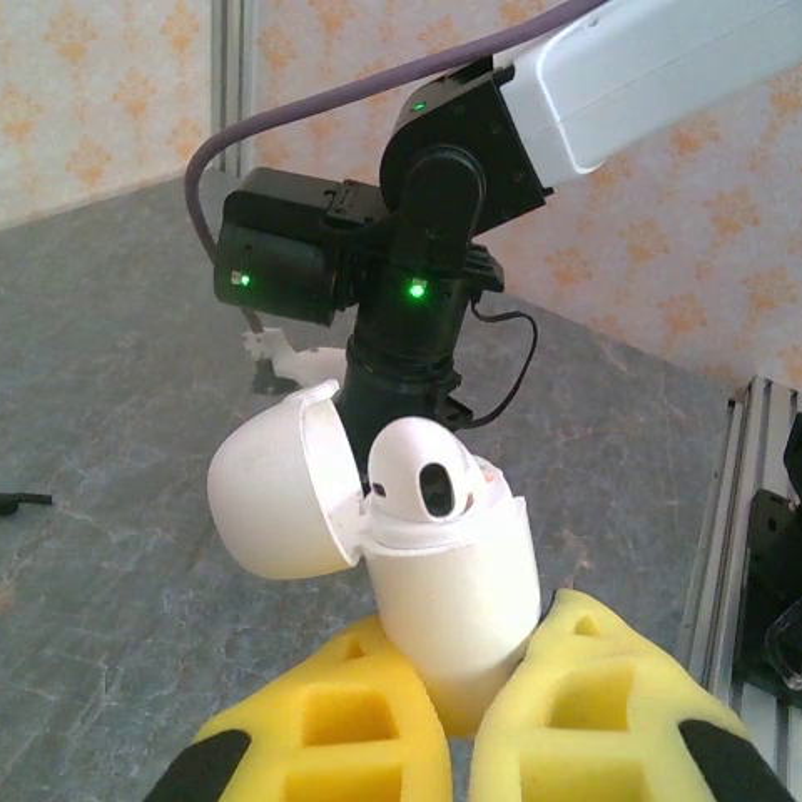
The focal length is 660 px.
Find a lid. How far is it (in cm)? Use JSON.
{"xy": [273, 493], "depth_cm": 7.1}
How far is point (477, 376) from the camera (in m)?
0.62
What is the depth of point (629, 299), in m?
0.77
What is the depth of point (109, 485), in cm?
42.9
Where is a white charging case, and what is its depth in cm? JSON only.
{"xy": [453, 577], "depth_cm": 7.1}
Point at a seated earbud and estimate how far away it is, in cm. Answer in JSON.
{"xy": [421, 478], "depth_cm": 7.2}
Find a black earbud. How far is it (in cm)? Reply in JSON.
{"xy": [19, 500], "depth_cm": 39.5}
